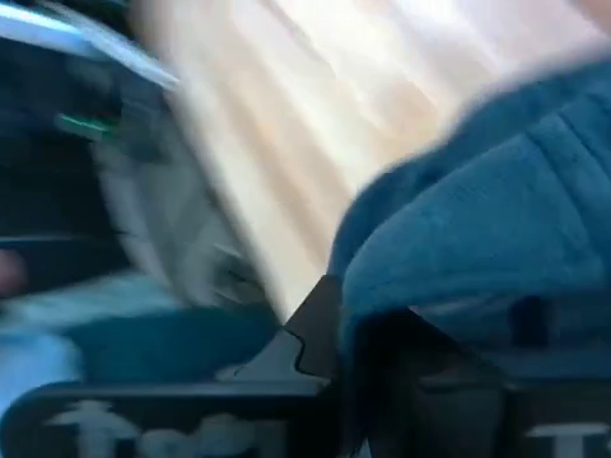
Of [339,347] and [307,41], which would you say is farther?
[307,41]

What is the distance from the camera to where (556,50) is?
0.665 ft

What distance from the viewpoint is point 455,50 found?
0.782 feet

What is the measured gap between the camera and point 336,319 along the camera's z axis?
0.255 ft

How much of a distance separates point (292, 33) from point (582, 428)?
33.6 cm

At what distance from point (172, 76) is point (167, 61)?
2.1 cm

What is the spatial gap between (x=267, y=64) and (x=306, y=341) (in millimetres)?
321

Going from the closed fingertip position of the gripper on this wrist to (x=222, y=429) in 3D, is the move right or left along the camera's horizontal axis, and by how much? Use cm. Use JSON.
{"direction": "left", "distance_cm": 2.0}

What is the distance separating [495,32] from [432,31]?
0.039 m

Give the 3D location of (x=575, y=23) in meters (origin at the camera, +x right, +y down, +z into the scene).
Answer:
(0.130, -0.099, 0.196)

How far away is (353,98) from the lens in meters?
0.292

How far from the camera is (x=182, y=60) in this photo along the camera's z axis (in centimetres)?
43.5

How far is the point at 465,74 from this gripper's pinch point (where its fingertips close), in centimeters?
18.4

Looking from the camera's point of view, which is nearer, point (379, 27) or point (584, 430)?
point (584, 430)

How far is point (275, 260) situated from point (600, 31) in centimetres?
27.1

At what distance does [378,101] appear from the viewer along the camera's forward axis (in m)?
0.278

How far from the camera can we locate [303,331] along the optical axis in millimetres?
74

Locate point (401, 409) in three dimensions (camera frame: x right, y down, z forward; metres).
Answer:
(0.015, 0.028, 0.065)

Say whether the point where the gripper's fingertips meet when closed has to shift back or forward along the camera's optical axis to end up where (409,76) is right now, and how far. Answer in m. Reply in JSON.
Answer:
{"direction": "forward", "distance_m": 0.151}

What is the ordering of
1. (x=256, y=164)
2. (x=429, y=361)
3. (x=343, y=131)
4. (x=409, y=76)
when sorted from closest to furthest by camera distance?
1. (x=429, y=361)
2. (x=409, y=76)
3. (x=343, y=131)
4. (x=256, y=164)

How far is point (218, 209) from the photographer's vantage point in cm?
42.0

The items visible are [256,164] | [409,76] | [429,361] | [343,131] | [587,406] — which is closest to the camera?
[587,406]

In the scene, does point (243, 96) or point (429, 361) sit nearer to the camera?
point (429, 361)

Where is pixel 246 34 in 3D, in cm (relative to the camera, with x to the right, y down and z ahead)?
(-5.1, -16.9, 36.2)

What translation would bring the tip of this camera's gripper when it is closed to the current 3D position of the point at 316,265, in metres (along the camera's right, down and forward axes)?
(-0.004, 0.011, 0.226)

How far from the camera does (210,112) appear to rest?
0.411 metres

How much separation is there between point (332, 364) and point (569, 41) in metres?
0.216
